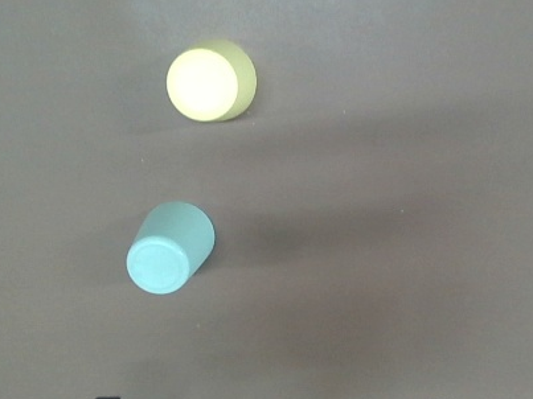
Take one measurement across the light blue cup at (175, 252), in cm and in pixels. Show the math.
Physical span ≈ 6.4 cm
Opposite edges: (142, 226), (196, 269)
Span in the image = √((196 − 142)² + (269 − 226)²) = 69 px
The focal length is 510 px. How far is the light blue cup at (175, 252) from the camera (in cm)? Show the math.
Depth = focal length × physical span / span in the image = 510 × 6.4 / 69 = 47.3 cm
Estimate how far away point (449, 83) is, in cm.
48.7
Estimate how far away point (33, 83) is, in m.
0.480
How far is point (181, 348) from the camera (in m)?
0.575
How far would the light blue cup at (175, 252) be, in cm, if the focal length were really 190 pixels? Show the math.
Depth = focal length × physical span / span in the image = 190 × 6.4 / 69 = 17.6 cm
